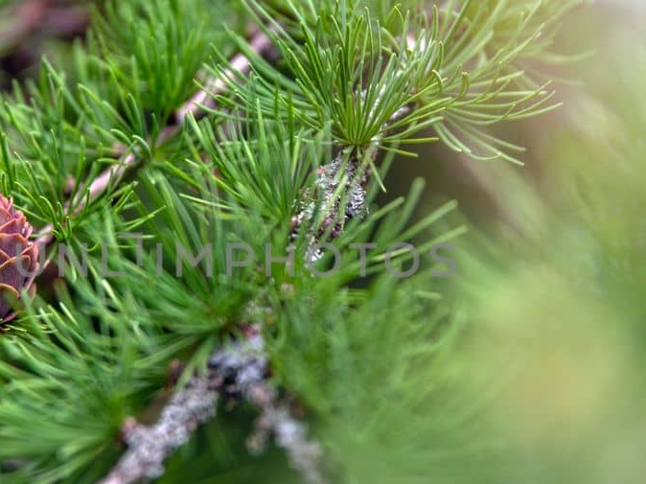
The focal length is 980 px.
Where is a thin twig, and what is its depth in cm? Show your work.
Position in the image: (168, 132)
Edges: (35, 240), (268, 40)
Apparent span = √((268 - 35)² + (240 - 40)²) = 307 px
Actual span ≈ 7.0 cm
Depth = focal length × actual span / apparent span = 980 × 7.0 / 307 = 22.3 cm
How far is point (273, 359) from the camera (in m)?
0.212
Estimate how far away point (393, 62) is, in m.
0.204
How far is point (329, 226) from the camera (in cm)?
20.4
